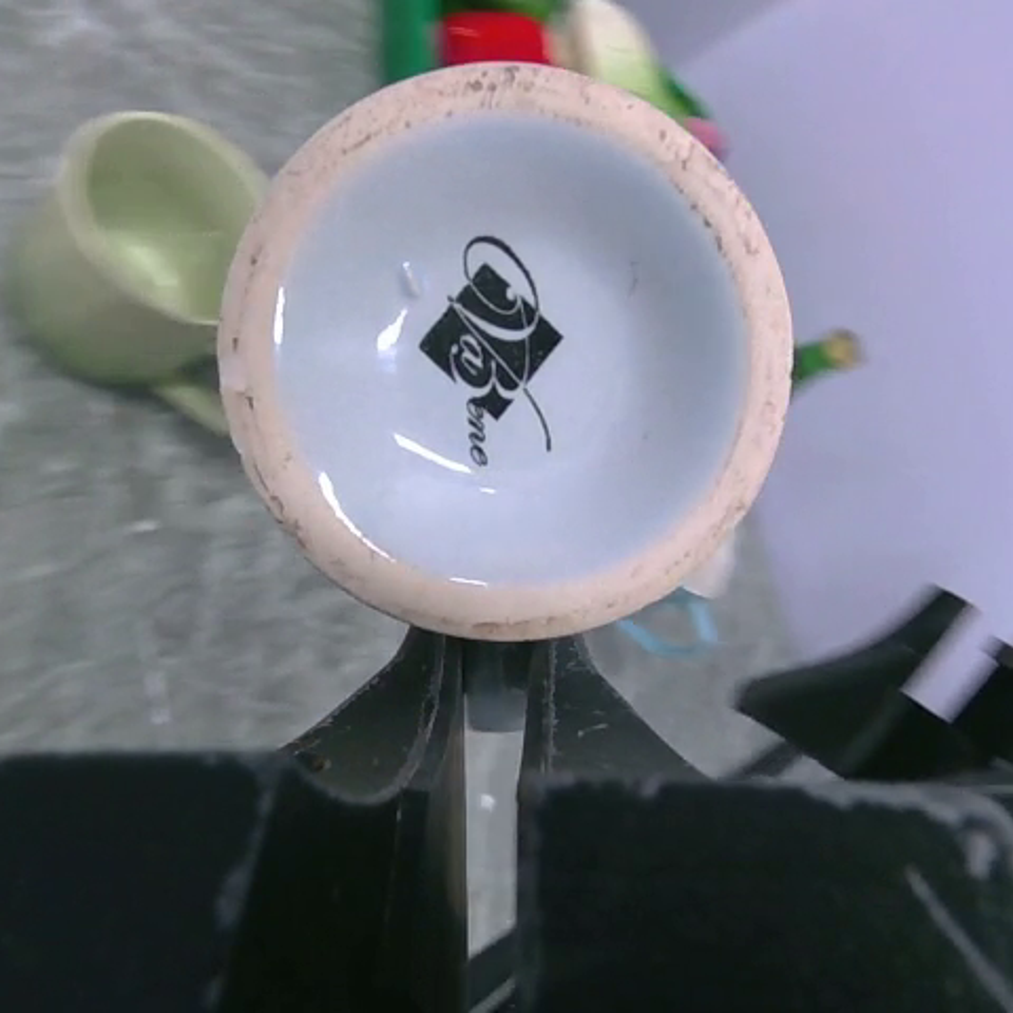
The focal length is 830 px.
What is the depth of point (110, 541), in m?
0.356
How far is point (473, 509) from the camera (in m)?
0.098
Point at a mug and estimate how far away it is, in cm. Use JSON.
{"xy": [91, 290], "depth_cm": 30.3}
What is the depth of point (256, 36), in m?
0.479
